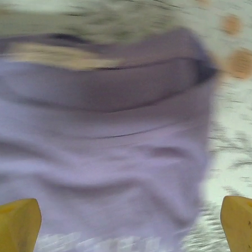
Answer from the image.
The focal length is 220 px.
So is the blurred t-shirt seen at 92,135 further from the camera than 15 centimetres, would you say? yep
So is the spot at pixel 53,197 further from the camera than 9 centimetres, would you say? yep
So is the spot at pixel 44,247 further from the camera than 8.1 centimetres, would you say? yep
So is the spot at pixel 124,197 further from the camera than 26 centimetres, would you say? nope
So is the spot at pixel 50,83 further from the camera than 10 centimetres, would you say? yep
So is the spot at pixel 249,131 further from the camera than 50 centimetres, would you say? nope
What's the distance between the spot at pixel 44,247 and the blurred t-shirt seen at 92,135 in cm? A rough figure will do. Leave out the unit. 10
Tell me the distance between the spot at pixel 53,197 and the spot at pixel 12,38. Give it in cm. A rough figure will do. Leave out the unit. 13
